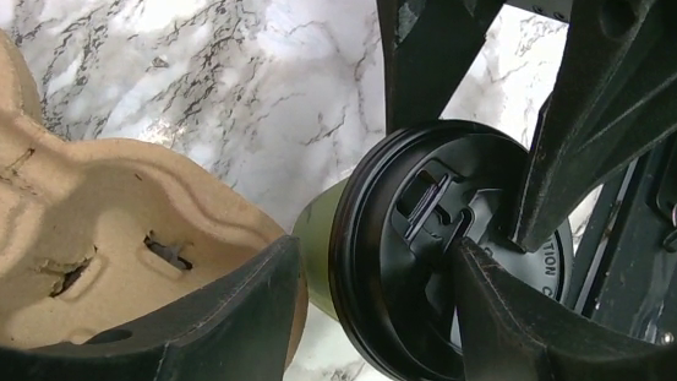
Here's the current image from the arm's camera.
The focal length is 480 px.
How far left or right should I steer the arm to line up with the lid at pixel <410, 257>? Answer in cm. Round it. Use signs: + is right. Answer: +1
